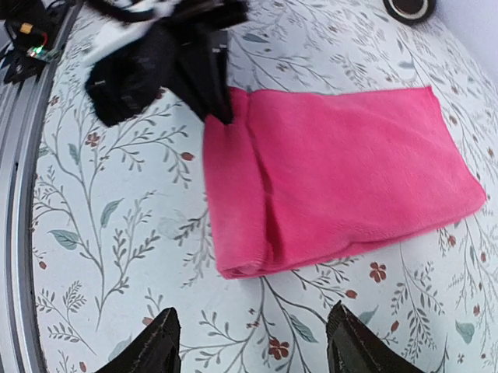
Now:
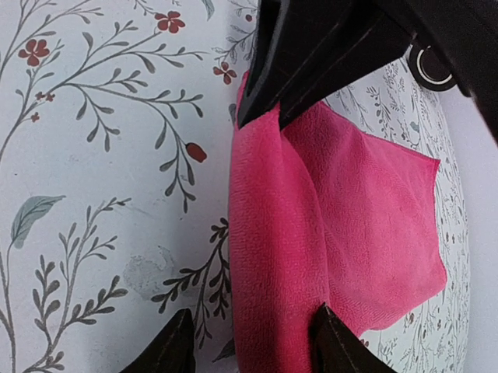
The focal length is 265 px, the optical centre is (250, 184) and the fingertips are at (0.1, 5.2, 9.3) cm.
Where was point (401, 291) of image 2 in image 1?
[406, 210]
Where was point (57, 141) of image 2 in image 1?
[115, 175]
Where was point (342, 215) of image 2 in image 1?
[306, 159]
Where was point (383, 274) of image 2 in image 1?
[372, 195]
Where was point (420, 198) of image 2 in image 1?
[420, 125]
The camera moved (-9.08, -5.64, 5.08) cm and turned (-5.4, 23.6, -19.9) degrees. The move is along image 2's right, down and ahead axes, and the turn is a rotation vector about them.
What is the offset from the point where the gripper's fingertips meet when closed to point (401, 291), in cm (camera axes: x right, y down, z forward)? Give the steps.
Same point in image 1: (406, 210)
Lens distortion: too large to triangulate
Estimated depth ≈ 17.8 cm
Right of the camera ≈ 12.1 cm
Down from the camera ≈ 8.6 cm
From the fingertips = (right, down, depth) - fingertips = (12.1, 8.6, 17.8) - (0.1, 5.2, 9.3) = (12.0, 3.4, 8.5) cm
If I closed now, would that point be between the fingertips? no
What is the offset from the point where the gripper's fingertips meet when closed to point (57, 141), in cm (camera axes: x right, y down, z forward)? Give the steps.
Same point in image 1: (115, 175)
Lens distortion: large, but it has little effect on this depth
With the camera's turn undone = (115, 175) rotated by (5.4, -23.6, 19.9) degrees = (-51, 52)
Disparity in x = -51 - 57 = -108 px
Pixels from centre = -51 - 250 = -301 px
Depth = (focal length × move right - pixels from centre × move ahead) / disparity = (265 × (-9.08) - (-301) × 5.08) / (-108) = (-2406.2 - (-1529.08)) / (-108) = -877.12 / (-108) = 8.1 cm
Right of the camera ≈ -7.3 cm
Down from the camera ≈ -1.7 cm
From the fingertips = (right, down, depth) - fingertips = (-7.3, -1.7, 8.1) - (0.1, 5.2, 9.3) = (-7.4, -6.9, -1.2) cm
If I closed now, would that point be between the fingertips? no
